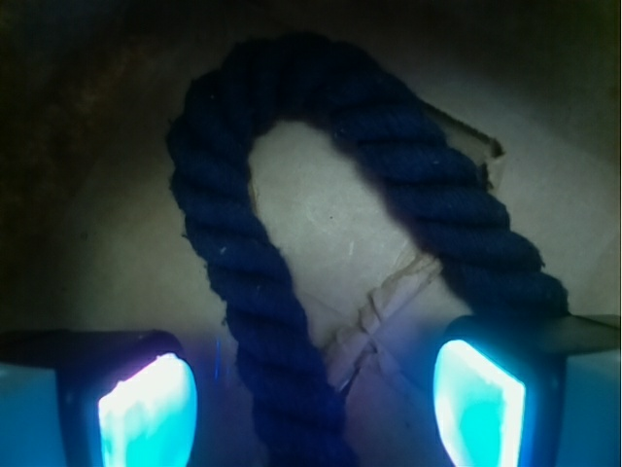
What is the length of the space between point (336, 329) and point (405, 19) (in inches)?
3.26

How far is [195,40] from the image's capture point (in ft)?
0.291

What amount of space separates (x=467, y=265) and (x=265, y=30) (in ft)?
0.262

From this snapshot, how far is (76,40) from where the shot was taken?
0.238 ft

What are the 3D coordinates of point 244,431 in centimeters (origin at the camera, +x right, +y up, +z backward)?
(-1.3, -4.8, -7.8)

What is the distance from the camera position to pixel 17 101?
2.85 inches

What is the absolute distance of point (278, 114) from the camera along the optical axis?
84 millimetres

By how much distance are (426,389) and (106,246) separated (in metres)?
0.091

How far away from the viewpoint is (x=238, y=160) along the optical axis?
0.075m

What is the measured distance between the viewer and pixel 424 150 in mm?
67

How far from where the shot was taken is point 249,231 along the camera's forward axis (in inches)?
2.82

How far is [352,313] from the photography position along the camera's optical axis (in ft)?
0.256

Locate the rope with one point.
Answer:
(263, 293)

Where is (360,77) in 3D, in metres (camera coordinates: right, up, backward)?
(0.015, 0.036, -0.071)

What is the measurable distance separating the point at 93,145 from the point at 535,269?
11.5 centimetres
